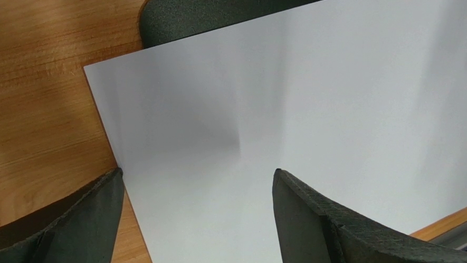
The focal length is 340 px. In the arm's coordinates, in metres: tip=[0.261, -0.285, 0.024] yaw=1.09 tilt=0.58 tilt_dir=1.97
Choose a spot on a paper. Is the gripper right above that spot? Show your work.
Paper: at (344, 90)
Going straight down, the gripper lands at: (183, 162)
Offset right in the image ≈ 0.093 m
Offset up in the image ≈ 0.026 m
Image right, in the arm's axes = (cos(yaw), sin(yaw)) = (cos(1.09), sin(1.09)) = (0.462, 0.887)
Image up, in the arm's axes = (-sin(yaw), cos(yaw)) = (-0.887, 0.462)
Move = offset right × image right + offset up × image up = 0.093 × (0.462, 0.887) + 0.026 × (-0.887, 0.462) = (0.020, 0.095) m
Target = tip + move = (0.261, -0.285) + (0.020, 0.095) = (0.281, -0.190) m
Length of the move = √(0.020² + 0.095²) = 0.097 m
Lined up (within 0.02 m)? 0.097 ≥ 0.02, so no
